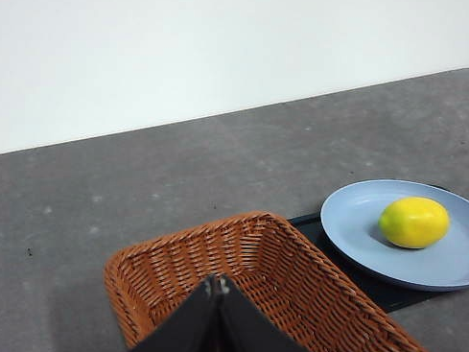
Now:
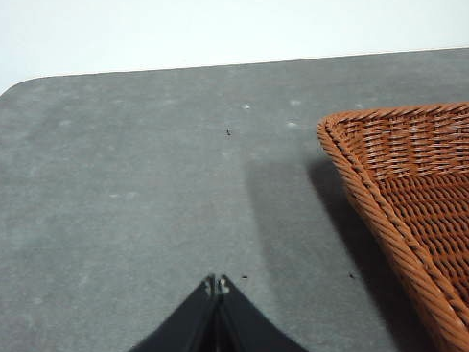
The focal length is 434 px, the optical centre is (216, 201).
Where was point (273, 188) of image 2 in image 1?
[77, 323]
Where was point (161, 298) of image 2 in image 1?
out of view
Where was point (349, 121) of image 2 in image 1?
[135, 256]
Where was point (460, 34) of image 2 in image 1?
[238, 98]
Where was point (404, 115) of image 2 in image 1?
[180, 241]
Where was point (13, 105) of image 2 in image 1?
out of view
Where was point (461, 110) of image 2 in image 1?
[224, 227]
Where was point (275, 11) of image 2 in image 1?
[66, 95]
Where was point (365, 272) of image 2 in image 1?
out of view
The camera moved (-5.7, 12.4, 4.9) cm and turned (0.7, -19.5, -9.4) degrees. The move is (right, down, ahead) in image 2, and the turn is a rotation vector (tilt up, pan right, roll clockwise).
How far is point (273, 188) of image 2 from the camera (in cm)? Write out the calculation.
In image 1: (77, 323)
Lens distortion: small
Corrected for the turn = (77, 323) rotated by (-0.7, 19.5, 9.4) degrees = (211, 311)
Shift in y = 311 - 188 = 123 px
Pixels from centre = 311 - 201 = 110 px
Depth = (focal length * move down - pixels from centre * move ahead) / shift = (434 * 12.4 - 110 * 4.9) / 123 = (5381.6 - 539) / 123 = 4842.6 / 123 = 39.4 cm
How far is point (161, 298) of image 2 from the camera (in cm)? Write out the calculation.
In image 1: out of view, so can't triangulate
Depth ≈ 29.0 cm
